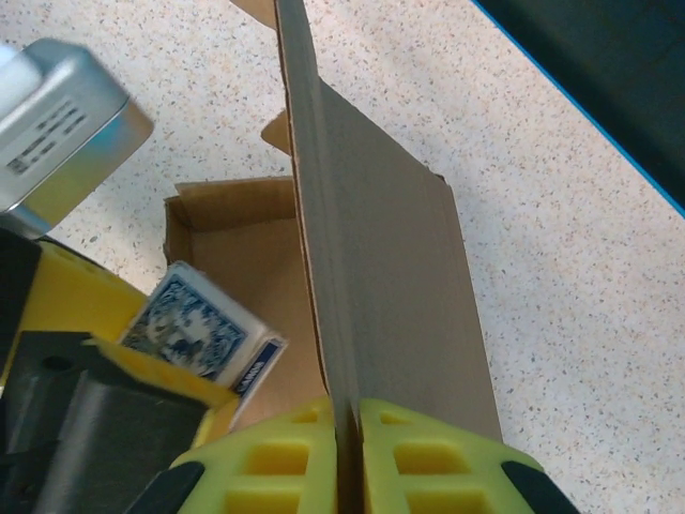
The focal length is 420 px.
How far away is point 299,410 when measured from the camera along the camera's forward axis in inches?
3.24

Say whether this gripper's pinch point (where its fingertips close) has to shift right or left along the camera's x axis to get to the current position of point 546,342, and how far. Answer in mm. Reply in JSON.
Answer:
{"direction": "right", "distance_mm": 159}

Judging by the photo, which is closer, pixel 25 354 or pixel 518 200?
pixel 25 354

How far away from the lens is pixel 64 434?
0.093 m

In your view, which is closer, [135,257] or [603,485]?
[135,257]

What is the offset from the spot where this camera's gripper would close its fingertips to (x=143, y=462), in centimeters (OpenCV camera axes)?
(-5.2, 1.6, 1.2)

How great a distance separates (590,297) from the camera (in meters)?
0.348

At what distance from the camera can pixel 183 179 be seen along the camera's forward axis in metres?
0.308

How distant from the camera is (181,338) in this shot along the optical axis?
6.63 inches

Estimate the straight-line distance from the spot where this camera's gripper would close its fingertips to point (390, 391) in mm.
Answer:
38

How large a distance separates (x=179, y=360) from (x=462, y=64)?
35.9cm

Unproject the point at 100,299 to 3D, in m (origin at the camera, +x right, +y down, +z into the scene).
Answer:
(-0.103, 0.016, 0.175)

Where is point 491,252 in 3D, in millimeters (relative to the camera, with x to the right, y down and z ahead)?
(120, -7, 341)

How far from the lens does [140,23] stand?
33.5 centimetres

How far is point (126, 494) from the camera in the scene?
104 mm

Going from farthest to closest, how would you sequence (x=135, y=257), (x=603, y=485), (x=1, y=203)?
(x=603, y=485), (x=135, y=257), (x=1, y=203)

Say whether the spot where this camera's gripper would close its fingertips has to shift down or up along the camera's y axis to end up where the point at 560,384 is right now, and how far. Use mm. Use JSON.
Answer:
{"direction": "down", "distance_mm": 61}

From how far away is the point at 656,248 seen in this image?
0.374 m

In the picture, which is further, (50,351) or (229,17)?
(229,17)

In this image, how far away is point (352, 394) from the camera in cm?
8.7

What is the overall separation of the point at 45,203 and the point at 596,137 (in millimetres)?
442

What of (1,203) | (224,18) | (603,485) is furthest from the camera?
(224,18)

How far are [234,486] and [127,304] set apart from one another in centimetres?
15.0

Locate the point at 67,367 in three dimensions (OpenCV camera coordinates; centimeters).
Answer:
(-6.5, 2.5, 9.7)

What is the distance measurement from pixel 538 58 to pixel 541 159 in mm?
119

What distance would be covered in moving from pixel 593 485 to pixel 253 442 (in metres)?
0.338

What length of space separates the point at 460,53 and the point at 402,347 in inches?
13.47
